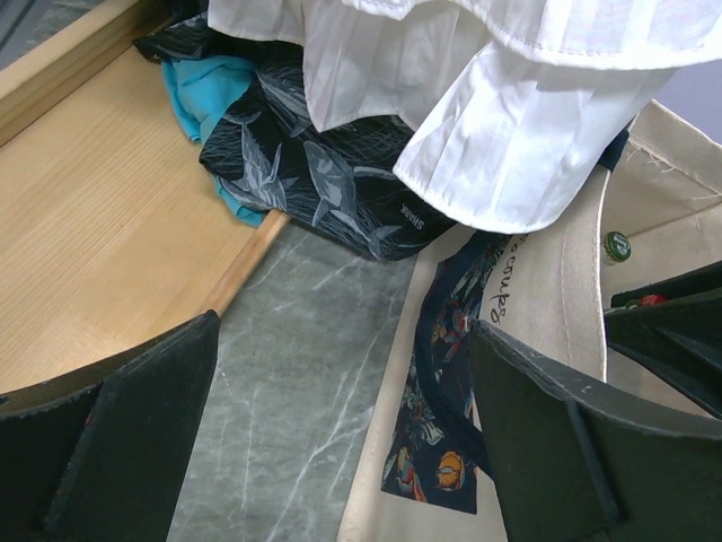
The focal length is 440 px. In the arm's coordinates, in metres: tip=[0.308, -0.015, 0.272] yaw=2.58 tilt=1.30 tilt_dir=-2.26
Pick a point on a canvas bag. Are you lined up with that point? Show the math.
Canvas bag: pixel (660, 198)
Where the gripper would land if lowered straight down: (225, 400)
Gap right in the picture ≈ 0.293 m
Gap up in the picture ≈ 0.154 m
Picture right, in the arm's axes = (cos(yaw), sin(yaw)) = (cos(2.58), sin(2.58)) = (-0.846, 0.533)
Picture up, in the arm's axes = (-sin(yaw), cos(yaw)) = (-0.533, -0.846)
Move = gap right × picture right + gap up × picture up = 0.293 × (-0.846, 0.533) + 0.154 × (-0.533, -0.846) = (-0.330, 0.026) m
New position = tip + move = (0.308, -0.015) + (-0.330, 0.026) = (-0.022, 0.011) m
Length of the move = √((-0.330)² + 0.026²) = 0.331 m
Lined up (within 0.02 m)? 0.331 ≥ 0.02, so no
